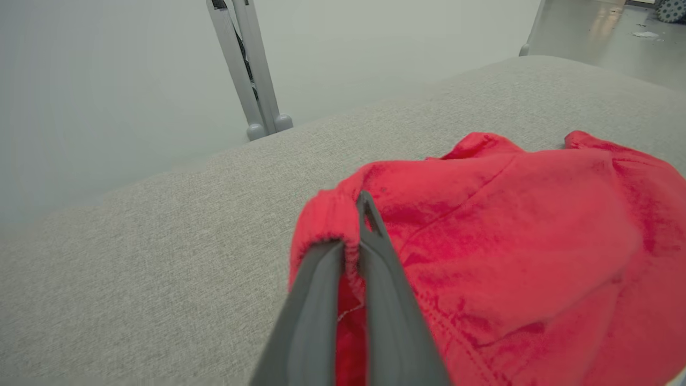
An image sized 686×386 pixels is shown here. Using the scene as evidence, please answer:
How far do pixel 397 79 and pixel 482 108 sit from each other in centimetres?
44.4

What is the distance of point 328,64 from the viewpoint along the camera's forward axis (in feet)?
1.97

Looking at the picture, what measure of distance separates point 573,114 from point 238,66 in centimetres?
54.9

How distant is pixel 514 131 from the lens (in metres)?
0.28

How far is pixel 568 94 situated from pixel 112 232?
548mm

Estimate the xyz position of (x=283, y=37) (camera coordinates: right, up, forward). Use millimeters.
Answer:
(-118, 296, 521)

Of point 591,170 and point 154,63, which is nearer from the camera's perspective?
point 591,170

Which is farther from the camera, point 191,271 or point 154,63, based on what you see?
point 154,63

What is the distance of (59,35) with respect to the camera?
0.36m

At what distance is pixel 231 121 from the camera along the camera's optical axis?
0.56 meters

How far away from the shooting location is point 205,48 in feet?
1.53

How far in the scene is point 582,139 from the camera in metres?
0.24

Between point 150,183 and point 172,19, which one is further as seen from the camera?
point 172,19

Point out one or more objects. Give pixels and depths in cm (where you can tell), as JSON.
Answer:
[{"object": "garment", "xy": [536, 242]}, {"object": "cushion", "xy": [160, 258], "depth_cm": 18.7}]

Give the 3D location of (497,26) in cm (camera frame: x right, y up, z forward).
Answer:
(49.0, 49.6, 79.9)

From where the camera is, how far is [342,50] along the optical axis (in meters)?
0.60

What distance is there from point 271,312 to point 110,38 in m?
0.51

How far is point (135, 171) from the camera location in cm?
51.9
